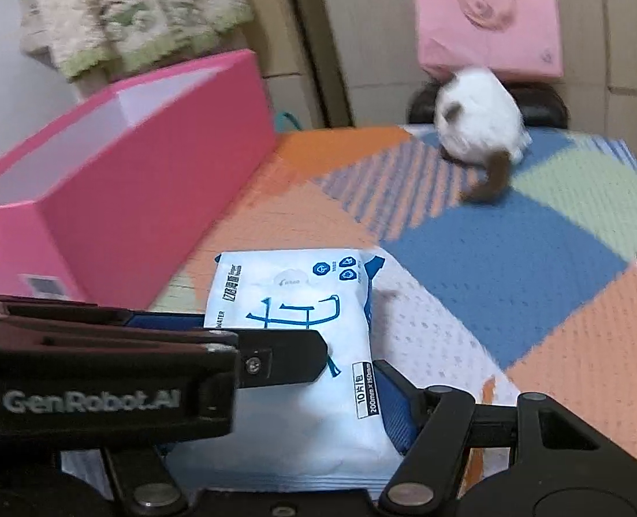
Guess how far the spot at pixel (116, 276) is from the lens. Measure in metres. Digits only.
0.245
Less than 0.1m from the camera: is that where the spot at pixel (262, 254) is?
No.
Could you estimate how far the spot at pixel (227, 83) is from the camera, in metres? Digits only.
0.345
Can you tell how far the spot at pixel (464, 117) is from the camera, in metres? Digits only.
0.303
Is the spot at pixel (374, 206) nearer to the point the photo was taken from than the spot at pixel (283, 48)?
Yes.
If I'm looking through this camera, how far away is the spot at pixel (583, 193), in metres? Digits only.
0.277
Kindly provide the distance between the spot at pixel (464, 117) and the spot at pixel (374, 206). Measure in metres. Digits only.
0.099
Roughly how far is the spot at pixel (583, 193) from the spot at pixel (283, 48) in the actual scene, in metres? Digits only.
1.118
